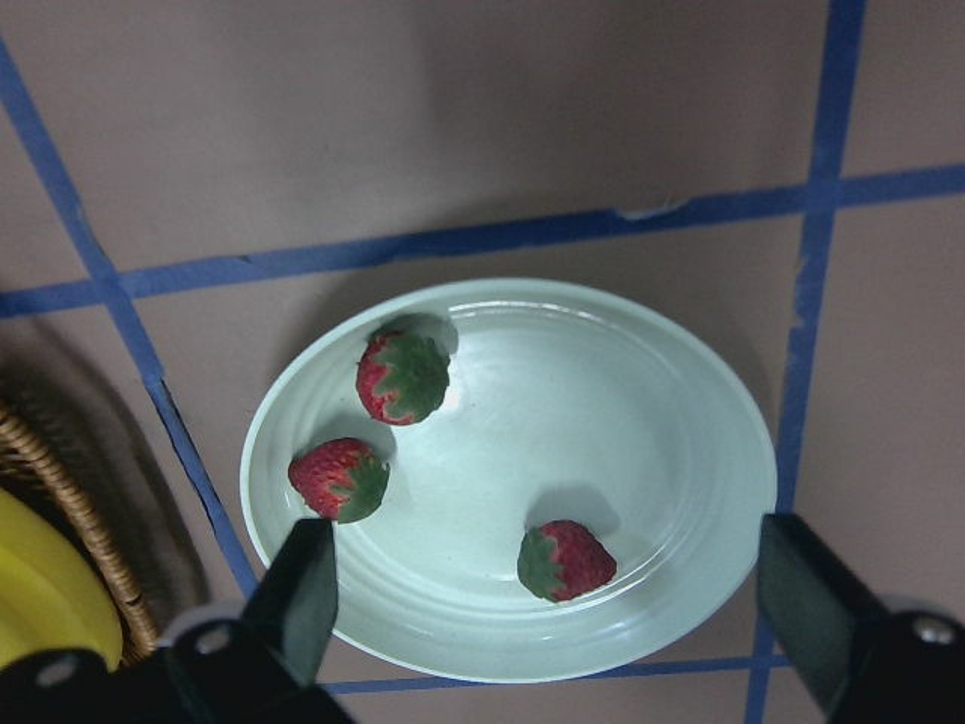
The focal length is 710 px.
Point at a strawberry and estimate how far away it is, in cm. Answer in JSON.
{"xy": [564, 561], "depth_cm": 27.9}
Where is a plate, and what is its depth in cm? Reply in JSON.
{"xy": [588, 411], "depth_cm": 26.0}
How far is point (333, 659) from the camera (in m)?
0.353
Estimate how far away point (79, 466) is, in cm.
28.6
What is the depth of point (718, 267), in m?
0.233
